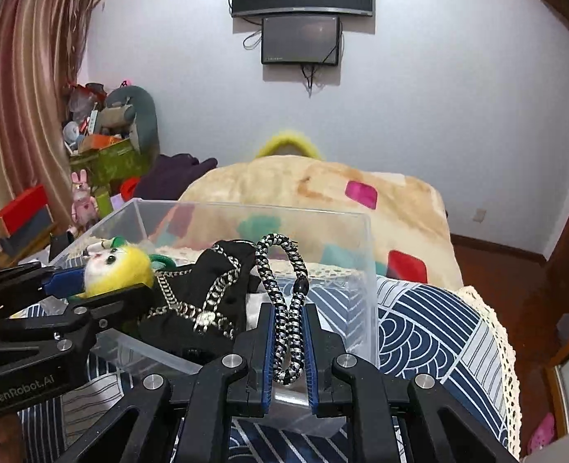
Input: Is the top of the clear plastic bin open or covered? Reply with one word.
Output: Open
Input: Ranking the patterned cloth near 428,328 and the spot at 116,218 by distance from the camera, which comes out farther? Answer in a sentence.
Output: The farther one is the spot at 116,218.
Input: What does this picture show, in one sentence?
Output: A black gripper holds a twisted black-and-white item above a clear bin containing a black fabric item and a yellow and white plush-looking object, with a bed and a pale wall behind.
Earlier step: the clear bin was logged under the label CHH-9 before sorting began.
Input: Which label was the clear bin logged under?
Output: The clear bin was logged under the label CHH-9.
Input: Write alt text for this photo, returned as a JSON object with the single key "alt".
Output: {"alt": "A black robot gripper holds a twisted black-and-white item over a clear plastic bin on a bed."}
